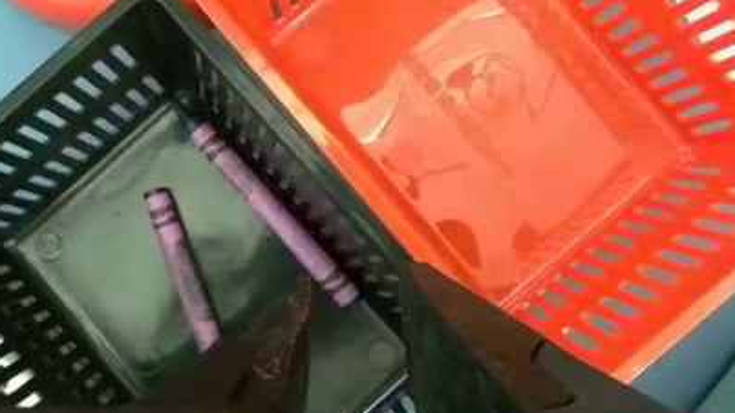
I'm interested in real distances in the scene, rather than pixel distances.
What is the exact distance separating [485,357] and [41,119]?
0.467 feet

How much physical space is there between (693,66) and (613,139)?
0.03m

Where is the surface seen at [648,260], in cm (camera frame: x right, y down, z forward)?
(8.2, 1.6, 18.8)

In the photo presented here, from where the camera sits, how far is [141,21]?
0.15 meters

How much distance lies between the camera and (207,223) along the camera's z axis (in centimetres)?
20.1

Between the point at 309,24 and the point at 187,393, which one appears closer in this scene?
the point at 187,393

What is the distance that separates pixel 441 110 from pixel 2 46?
15.7 centimetres

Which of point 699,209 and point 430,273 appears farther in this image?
point 699,209

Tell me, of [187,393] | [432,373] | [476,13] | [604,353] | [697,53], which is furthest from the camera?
[476,13]

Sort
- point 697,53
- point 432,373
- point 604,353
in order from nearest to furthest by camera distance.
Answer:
point 432,373 → point 604,353 → point 697,53

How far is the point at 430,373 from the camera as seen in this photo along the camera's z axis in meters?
0.09

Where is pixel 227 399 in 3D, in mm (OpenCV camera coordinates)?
(-14, 19, 59)

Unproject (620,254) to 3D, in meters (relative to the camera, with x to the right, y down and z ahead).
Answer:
(0.078, 0.015, 0.198)

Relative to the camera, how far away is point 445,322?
0.277 ft

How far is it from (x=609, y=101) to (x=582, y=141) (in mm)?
17

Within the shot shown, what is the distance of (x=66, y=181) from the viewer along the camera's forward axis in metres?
0.19

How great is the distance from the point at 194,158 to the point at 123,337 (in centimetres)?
6.7

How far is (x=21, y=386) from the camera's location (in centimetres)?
16.0

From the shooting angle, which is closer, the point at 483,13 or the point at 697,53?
the point at 697,53

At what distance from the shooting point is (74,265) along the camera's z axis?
196mm

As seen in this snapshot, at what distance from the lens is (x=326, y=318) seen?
0.672 feet

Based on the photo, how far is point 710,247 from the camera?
17.7 centimetres

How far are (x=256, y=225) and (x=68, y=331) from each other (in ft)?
0.24
